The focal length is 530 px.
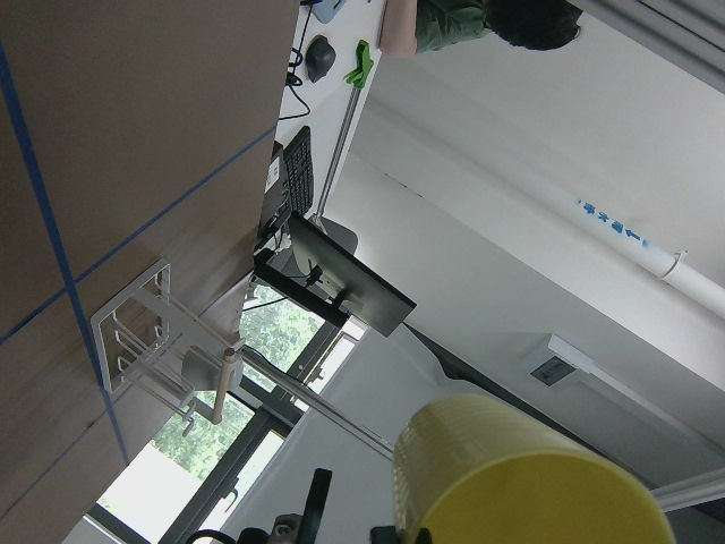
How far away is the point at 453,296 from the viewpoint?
2791 mm

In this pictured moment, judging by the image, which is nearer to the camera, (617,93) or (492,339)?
(617,93)

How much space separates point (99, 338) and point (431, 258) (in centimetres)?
210.5

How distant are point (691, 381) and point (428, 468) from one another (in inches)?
104.02

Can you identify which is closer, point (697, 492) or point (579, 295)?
point (697, 492)

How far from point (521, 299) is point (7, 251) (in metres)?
2.355

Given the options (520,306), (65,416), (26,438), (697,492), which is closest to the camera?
(26,438)

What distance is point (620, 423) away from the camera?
2.798 m

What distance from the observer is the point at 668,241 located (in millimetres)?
2738

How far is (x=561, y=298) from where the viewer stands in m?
2.424

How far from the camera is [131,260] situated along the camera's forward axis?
676 mm

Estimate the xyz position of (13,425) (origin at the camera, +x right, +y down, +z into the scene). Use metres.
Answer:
(-0.435, 0.187, 0.651)

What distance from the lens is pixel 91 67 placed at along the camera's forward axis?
1.412 feet

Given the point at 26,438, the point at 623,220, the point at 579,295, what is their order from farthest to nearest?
1. the point at 623,220
2. the point at 579,295
3. the point at 26,438

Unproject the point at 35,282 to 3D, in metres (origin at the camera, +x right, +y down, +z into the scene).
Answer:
(-0.329, 0.008, 0.528)

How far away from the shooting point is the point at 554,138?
2.680m

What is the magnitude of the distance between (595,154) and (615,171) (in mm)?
134

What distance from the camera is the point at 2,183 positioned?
41.7 centimetres

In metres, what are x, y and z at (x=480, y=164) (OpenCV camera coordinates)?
(0.576, -0.539, 2.577)

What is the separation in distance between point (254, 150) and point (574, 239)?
6.901 feet

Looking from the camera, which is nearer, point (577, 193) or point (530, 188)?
point (530, 188)

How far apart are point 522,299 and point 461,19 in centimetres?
152.4

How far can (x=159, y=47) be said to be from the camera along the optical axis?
19.19 inches
